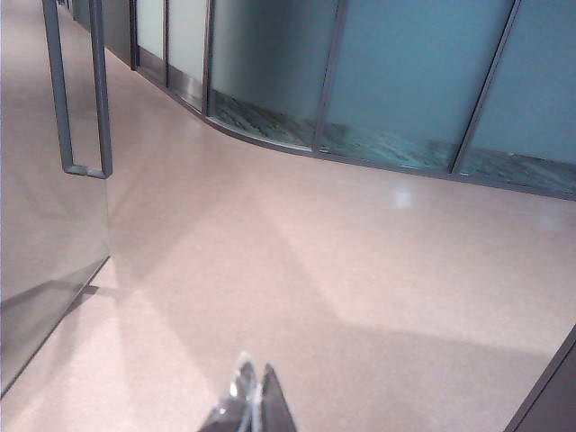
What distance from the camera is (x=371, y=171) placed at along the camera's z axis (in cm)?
256.1

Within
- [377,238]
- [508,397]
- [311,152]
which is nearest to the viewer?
[508,397]

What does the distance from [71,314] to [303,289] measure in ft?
2.428

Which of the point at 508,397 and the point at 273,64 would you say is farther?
the point at 273,64

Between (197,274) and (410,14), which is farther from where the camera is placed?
(410,14)

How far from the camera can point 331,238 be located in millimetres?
1808

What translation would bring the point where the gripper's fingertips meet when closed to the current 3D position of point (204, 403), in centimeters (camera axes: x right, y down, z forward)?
(-21.9, 43.0, 93.5)

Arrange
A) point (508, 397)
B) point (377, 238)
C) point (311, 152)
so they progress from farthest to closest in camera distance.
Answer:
point (311, 152) > point (377, 238) > point (508, 397)

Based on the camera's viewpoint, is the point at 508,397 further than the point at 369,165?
No

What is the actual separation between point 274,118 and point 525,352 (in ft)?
6.020

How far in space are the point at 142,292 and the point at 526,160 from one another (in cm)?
239.1

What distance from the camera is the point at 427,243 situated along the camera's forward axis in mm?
1897

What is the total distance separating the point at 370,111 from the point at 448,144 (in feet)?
1.781

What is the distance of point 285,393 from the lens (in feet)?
3.577

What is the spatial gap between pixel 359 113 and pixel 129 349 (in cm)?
188.2

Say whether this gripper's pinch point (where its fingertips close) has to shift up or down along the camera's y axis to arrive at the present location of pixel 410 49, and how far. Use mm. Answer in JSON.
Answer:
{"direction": "up", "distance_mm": 969}

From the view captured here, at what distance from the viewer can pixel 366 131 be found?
8.348 feet

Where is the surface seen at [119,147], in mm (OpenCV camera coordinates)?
(-972, -386, 2262)

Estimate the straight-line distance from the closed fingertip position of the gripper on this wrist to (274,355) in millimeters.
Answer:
1160

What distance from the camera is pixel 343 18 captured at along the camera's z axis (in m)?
2.210

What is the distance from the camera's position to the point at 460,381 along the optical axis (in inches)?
48.31

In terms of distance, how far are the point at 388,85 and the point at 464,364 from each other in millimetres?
1650

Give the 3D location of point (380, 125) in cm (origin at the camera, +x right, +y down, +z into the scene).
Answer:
(52.1, -56.4, 251.8)

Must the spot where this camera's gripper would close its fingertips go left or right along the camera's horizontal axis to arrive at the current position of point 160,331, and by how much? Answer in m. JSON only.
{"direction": "left", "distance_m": 0.389}

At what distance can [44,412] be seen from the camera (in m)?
0.948

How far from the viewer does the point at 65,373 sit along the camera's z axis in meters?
1.046

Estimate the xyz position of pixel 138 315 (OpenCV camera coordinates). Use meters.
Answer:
(-0.479, 0.300, 1.249)
